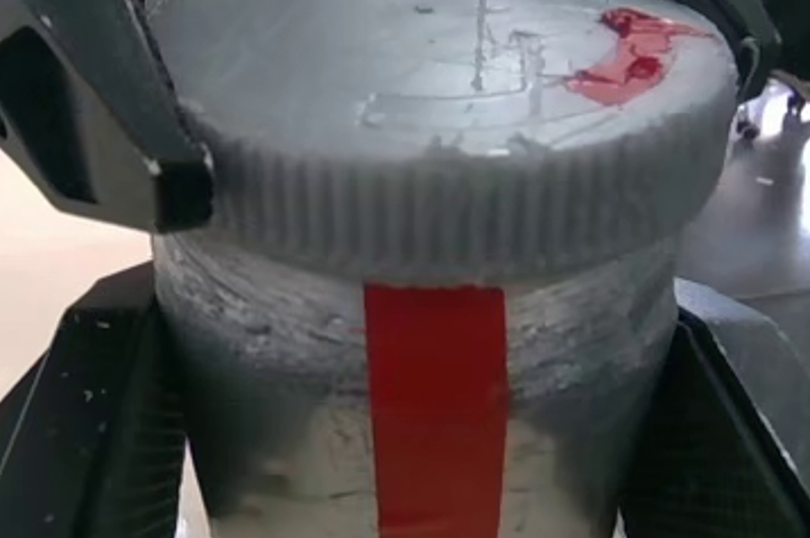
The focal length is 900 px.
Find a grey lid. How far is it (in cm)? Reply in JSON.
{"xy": [406, 120], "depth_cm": 6.0}
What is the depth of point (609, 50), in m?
0.069
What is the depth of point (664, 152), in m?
0.060
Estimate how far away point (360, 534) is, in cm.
7.1
